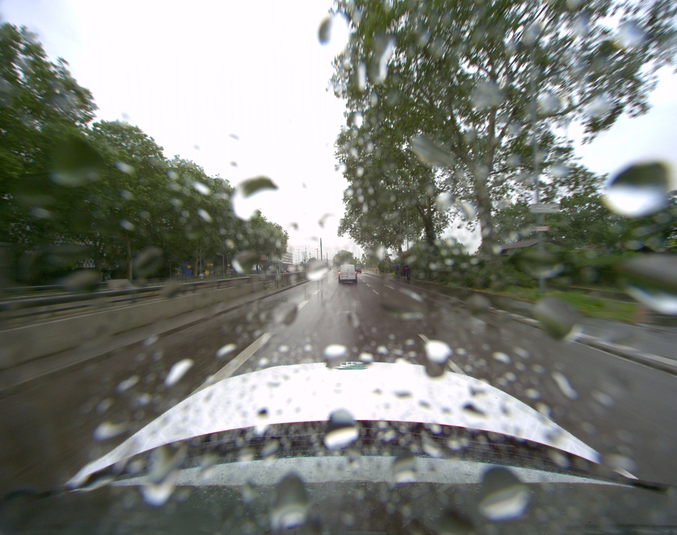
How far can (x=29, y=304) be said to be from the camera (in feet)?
13.2

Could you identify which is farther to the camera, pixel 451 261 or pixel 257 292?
pixel 451 261

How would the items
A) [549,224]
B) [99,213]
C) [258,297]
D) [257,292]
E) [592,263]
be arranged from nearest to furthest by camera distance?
[258,297] < [257,292] < [592,263] < [99,213] < [549,224]

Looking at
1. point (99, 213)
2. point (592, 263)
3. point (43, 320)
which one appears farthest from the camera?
point (99, 213)

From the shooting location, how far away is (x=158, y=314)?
21.0 feet

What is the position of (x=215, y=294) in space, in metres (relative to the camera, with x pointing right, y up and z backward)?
(-5.03, -1.09, -9.94)

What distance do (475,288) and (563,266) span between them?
6565 mm

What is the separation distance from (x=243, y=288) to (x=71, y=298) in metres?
8.67

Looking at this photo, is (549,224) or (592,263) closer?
(592,263)

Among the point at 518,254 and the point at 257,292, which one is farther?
the point at 518,254

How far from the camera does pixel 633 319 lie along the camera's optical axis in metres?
5.68

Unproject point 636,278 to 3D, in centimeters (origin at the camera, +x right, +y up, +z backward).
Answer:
(1359, -59, -1173)

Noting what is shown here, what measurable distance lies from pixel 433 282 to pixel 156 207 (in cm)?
3206

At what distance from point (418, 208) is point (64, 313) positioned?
2382cm

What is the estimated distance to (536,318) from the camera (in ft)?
20.4

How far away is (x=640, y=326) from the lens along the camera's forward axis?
504cm

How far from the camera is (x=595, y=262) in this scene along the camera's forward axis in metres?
13.6

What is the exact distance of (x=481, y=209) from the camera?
1460cm

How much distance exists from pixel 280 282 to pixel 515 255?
18227 millimetres

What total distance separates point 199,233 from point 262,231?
2558 centimetres

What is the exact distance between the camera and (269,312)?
7576 millimetres

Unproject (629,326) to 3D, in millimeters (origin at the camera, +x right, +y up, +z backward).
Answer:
(5764, -1203, -5098)

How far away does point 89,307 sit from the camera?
4.93 meters
